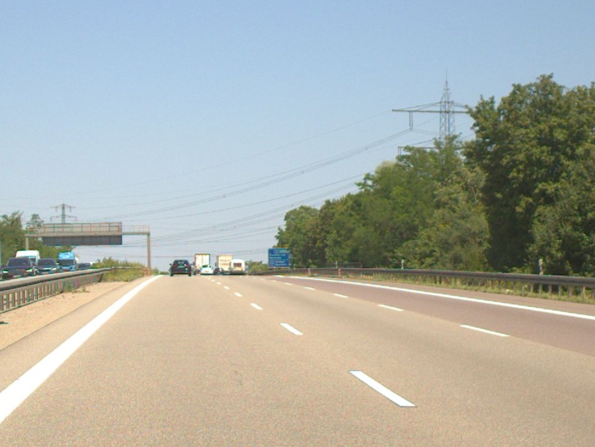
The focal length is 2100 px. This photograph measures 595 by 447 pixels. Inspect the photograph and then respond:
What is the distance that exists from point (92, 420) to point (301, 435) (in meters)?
2.14

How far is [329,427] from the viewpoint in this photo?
17.8 meters

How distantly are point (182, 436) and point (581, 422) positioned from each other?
4.05 meters

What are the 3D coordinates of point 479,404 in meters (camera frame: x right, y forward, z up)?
(1.79, 20.68, -1.77)

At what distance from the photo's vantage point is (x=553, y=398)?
2190 cm

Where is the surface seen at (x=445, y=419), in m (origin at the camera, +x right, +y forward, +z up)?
(1.32, 18.76, -1.74)

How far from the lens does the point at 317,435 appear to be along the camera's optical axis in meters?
17.0

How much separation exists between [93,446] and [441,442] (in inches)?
109

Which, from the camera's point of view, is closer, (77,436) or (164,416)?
(77,436)

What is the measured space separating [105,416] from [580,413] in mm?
4460

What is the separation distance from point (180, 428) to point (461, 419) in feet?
8.83

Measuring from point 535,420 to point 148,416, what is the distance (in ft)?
11.3

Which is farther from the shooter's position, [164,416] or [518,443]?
[164,416]

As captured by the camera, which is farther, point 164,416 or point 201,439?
point 164,416

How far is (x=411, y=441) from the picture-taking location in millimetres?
16629

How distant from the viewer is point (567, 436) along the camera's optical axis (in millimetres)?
17258

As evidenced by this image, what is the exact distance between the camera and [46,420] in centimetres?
1805

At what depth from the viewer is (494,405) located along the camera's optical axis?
20.7 metres

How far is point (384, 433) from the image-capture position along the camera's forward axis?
56.4 feet

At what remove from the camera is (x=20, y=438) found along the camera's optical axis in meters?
16.4

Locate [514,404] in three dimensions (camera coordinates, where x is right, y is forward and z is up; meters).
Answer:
(2.13, 20.69, -1.77)
